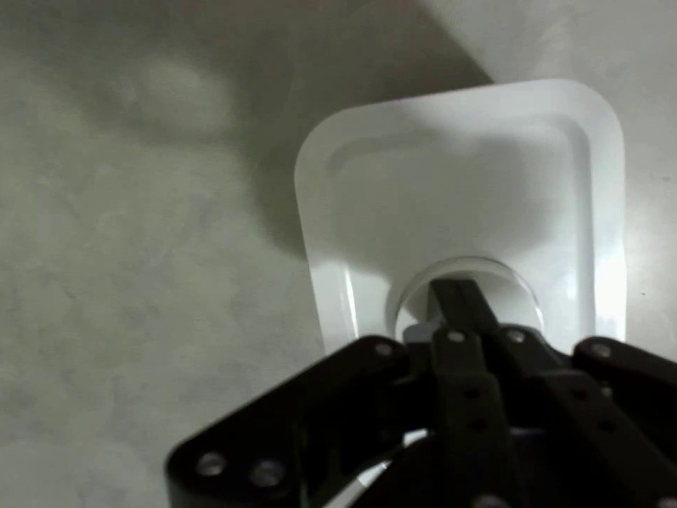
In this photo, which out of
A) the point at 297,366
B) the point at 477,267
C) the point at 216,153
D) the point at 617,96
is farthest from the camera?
the point at 297,366

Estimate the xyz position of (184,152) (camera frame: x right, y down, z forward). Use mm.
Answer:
(-102, -67, 349)

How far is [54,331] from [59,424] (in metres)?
0.09

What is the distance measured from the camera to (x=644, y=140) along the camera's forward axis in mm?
301

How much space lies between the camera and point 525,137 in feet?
0.55

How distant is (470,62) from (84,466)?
452 mm

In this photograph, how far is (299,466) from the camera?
8.8 centimetres

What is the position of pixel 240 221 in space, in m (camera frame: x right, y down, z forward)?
(-0.067, -0.022, 0.360)

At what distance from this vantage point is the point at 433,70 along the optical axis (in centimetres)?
30.7

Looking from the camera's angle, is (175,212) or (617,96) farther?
(175,212)

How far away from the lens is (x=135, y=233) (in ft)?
1.23

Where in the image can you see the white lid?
[458, 200]

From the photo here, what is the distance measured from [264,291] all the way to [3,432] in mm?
283

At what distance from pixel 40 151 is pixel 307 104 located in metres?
0.19

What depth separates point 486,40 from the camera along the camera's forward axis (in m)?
0.30

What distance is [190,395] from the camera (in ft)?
1.37

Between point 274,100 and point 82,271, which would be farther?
point 82,271

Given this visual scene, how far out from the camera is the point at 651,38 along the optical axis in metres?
0.28
